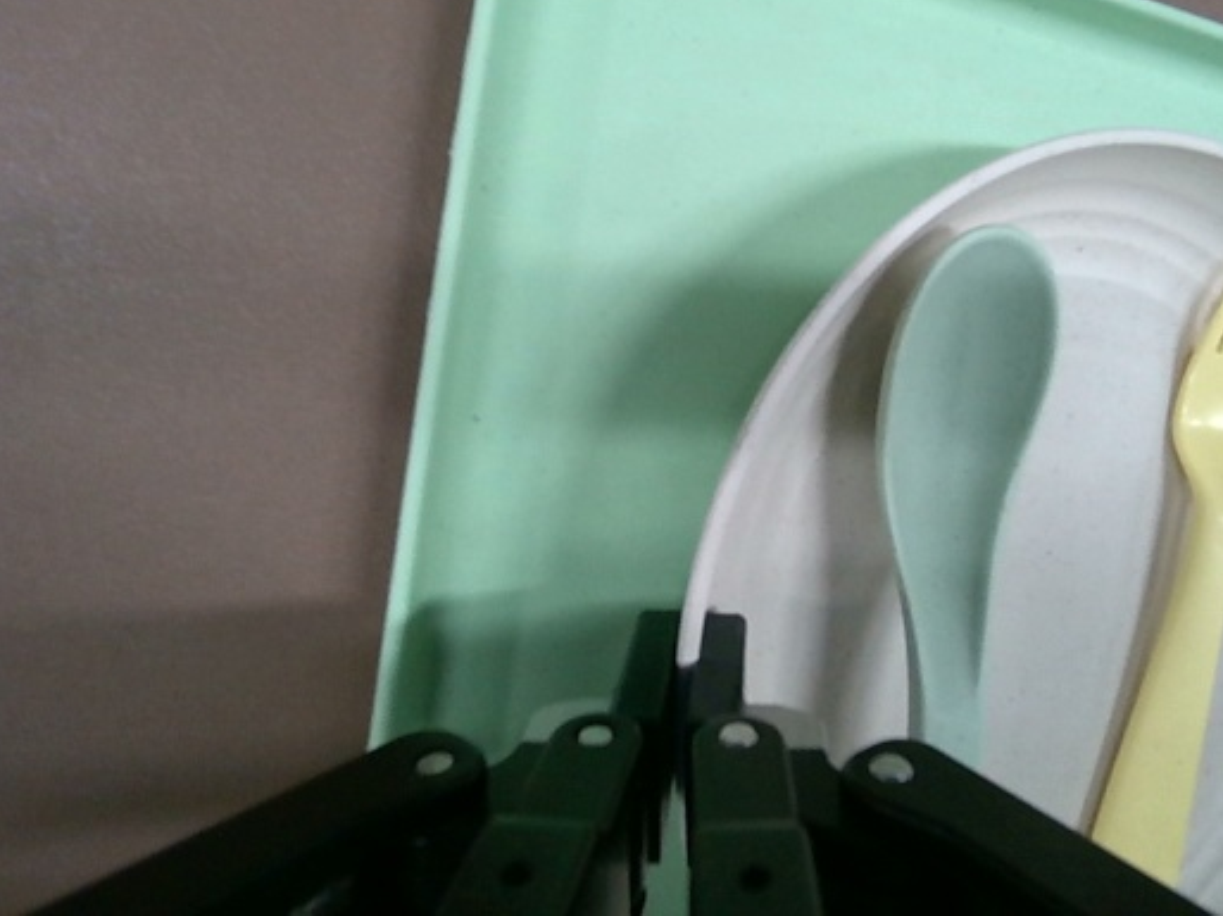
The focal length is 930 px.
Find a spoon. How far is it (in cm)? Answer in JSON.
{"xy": [960, 443], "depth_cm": 15.6}
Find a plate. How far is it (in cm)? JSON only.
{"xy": [1074, 562], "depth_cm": 18.3}
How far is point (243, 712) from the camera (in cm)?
15.6
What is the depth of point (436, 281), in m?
0.15
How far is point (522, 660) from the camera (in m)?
0.17
